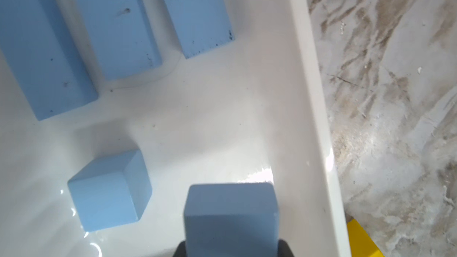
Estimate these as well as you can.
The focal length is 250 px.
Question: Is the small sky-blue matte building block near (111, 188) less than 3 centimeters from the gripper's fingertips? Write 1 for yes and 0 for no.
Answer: 0

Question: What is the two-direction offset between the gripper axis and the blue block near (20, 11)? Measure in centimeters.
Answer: Left: 10.2 centimeters / up: 7.4 centimeters.

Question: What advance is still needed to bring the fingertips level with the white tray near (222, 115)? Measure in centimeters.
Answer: 7.2 centimeters.

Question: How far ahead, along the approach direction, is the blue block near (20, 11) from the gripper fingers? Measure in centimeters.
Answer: 6.3 centimeters.

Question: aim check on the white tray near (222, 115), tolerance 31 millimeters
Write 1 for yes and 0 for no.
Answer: 1

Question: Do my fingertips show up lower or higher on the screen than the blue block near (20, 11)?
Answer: Lower.

